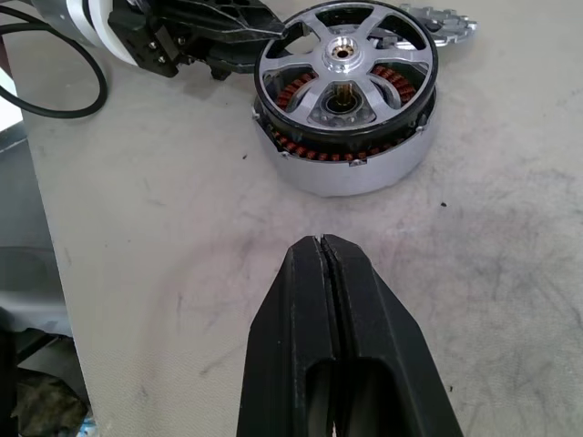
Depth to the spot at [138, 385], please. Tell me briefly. 15.0 centimetres or so.
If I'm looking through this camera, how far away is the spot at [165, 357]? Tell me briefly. Roughly 15.3 centimetres.
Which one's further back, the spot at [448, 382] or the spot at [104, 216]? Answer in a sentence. I think the spot at [104, 216].
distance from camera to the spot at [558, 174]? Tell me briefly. Estimated at 15.8 centimetres.
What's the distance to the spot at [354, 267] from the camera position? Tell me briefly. Approximately 7.6 centimetres.
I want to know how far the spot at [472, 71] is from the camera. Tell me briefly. About 19.5 centimetres.
